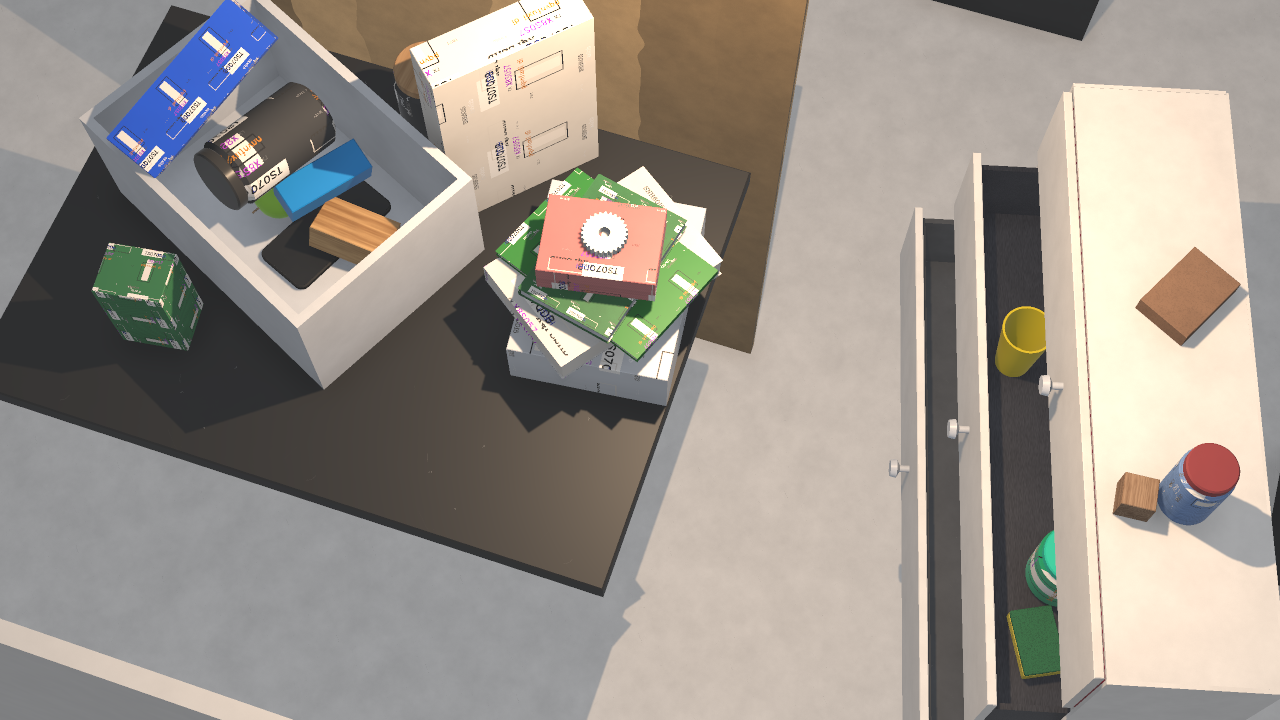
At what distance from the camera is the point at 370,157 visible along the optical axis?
2.066m

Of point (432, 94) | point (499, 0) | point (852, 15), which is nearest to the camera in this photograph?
point (432, 94)

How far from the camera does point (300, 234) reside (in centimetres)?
201.3

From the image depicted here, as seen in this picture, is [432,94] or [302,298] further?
[302,298]

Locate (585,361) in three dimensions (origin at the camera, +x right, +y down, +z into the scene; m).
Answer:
(-0.062, 0.002, 1.872)

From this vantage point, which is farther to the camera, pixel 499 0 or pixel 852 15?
pixel 852 15

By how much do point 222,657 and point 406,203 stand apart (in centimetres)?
104.2

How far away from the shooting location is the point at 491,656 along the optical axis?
8.928ft

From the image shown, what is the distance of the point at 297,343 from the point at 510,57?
1.309 ft

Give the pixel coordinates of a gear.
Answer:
(608, 242)

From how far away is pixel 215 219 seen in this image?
2.030 m

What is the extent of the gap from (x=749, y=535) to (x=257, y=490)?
0.846 m

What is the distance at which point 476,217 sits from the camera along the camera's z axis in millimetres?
1939

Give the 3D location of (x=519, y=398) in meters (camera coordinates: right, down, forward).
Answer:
(-0.141, 0.045, 1.938)

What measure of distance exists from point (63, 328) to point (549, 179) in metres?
0.611

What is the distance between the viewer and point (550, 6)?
1.809 meters

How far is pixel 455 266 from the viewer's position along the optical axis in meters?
1.987

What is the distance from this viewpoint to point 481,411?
1.931 m
